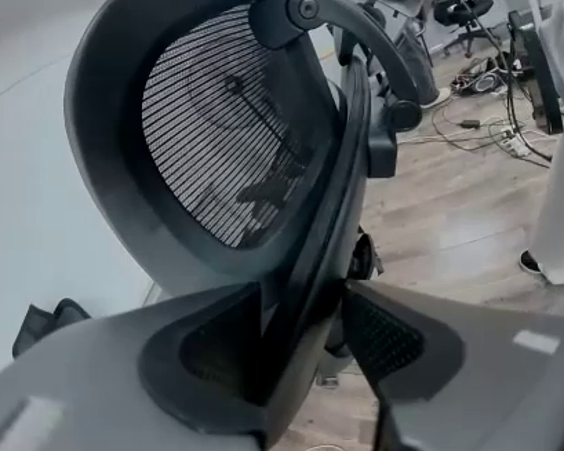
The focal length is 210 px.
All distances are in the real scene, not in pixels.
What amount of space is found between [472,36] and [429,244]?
2.488m

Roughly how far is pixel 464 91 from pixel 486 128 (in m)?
0.569

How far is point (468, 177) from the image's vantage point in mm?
870

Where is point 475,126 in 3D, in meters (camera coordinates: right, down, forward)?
(1.288, -0.604, 0.934)

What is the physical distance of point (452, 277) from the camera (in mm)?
749

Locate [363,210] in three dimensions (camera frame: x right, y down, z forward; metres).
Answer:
(0.537, -0.089, 1.313)

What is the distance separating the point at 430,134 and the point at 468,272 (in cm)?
104.6

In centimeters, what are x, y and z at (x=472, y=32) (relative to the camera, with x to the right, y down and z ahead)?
(204.7, -197.9, 106.0)

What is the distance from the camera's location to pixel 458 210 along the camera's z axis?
85.0cm

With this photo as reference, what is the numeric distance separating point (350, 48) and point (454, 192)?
107.8 centimetres

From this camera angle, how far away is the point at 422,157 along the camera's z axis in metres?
1.159

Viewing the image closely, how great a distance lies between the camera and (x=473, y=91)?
101.6cm

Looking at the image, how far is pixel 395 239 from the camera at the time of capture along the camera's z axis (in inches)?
41.24

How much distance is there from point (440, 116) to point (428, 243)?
1.092 metres

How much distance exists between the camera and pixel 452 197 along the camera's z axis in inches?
35.27

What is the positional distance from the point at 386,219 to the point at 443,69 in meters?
1.865

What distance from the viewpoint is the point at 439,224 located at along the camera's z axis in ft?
2.946

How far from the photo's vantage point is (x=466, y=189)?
85.3cm
